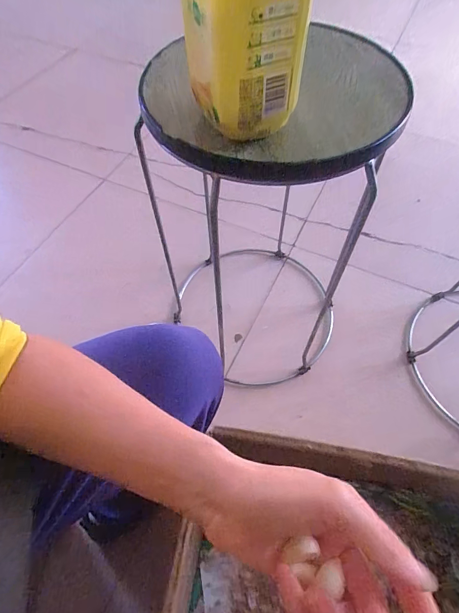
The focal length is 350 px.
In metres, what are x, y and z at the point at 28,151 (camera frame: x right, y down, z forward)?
(-0.714, -0.548, 1.247)

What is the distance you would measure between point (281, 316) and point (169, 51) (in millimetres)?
550

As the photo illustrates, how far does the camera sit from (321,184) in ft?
3.053

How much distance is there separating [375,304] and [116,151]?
3.101 feet

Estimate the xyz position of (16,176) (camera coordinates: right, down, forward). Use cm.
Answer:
(-80.0, -48.6, 131.8)

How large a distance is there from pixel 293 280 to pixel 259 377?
10.68 inches

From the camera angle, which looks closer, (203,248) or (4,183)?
(203,248)

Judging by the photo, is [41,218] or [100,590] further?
[41,218]

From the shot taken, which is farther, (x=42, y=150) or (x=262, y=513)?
(x=42, y=150)

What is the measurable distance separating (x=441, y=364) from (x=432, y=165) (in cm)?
59.0

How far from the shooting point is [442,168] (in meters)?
0.987

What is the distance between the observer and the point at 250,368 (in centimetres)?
75.7

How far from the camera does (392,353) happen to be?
76.7 cm

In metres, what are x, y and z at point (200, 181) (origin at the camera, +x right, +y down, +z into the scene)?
(-0.083, -0.356, 1.005)

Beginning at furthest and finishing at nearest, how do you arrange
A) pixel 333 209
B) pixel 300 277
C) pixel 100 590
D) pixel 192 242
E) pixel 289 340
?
pixel 192 242 → pixel 333 209 → pixel 300 277 → pixel 289 340 → pixel 100 590

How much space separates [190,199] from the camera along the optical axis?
1059mm

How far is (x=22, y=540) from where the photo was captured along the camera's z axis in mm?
272

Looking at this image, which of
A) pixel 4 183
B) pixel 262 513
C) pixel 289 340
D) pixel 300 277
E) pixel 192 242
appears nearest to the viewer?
pixel 262 513

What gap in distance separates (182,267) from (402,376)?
29.70 inches

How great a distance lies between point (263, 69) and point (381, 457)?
1.475 ft

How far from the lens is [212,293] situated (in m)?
0.846

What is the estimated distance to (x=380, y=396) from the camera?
729 millimetres

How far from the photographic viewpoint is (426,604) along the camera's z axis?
16.5 centimetres
